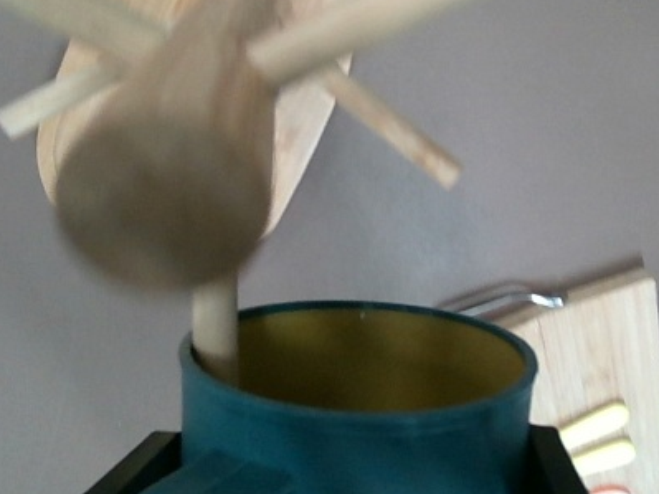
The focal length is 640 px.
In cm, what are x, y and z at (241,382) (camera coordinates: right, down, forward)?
(-2.1, 3.4, 16.4)

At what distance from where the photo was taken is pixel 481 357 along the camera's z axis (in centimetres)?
15.9

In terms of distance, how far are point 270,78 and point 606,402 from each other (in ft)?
1.44

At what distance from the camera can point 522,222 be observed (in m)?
0.41

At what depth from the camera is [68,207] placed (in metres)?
0.08

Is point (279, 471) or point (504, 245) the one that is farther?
point (504, 245)

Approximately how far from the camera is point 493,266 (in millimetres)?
421

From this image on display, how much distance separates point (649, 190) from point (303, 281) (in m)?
0.23

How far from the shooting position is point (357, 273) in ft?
1.37

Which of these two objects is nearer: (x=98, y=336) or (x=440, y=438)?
(x=440, y=438)

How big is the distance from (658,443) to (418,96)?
345 mm

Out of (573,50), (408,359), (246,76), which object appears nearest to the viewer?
(246,76)

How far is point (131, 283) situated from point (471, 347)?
0.327 feet

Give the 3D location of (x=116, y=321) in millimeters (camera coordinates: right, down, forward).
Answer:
(-135, 47, 425)

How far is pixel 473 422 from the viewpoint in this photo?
0.12 meters

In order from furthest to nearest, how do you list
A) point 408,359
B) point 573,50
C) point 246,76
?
1. point 573,50
2. point 408,359
3. point 246,76

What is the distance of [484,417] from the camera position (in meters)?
0.12

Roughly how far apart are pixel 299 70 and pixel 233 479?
70 millimetres

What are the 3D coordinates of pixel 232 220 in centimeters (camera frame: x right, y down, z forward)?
(-1.3, -0.4, 8.5)

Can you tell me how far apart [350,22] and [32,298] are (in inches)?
14.51

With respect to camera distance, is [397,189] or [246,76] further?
[397,189]

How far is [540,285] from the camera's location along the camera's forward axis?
16.92 inches

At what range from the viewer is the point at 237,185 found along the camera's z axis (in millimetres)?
84
